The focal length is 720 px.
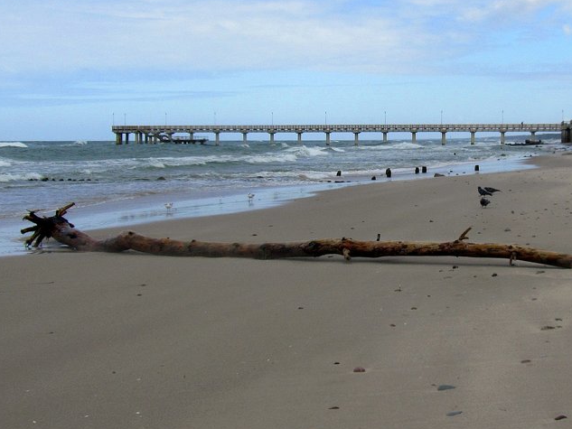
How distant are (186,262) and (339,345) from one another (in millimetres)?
3743

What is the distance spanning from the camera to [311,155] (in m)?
62.2

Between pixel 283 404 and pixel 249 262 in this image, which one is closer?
pixel 283 404

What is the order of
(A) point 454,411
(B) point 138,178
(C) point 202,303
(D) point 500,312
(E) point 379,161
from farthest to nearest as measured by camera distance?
(E) point 379,161 → (B) point 138,178 → (C) point 202,303 → (D) point 500,312 → (A) point 454,411

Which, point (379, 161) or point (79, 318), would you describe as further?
point (379, 161)

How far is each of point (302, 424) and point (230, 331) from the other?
70.7 inches

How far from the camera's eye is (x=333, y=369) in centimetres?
400

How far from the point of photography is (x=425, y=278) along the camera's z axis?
6.47 meters

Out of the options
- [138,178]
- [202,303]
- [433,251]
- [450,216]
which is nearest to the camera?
[202,303]

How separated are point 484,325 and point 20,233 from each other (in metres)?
8.49

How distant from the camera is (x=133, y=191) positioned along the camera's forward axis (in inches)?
813

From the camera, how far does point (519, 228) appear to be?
358 inches

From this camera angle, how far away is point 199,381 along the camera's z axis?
3938 mm

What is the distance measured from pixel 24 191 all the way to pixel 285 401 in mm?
19048

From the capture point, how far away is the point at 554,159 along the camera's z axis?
3078 cm

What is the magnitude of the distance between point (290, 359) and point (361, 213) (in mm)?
7946

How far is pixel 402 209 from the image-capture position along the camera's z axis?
40.5ft

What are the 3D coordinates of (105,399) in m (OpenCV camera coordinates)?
(-0.89, 0.92, 3.74)

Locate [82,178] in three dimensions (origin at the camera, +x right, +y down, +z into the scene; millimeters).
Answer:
(-7682, -1401, 28268)

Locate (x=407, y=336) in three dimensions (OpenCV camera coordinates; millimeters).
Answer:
(776, 773, 4550)

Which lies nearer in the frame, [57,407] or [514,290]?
[57,407]

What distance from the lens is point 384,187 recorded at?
17567 millimetres

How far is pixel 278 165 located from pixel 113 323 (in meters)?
34.7
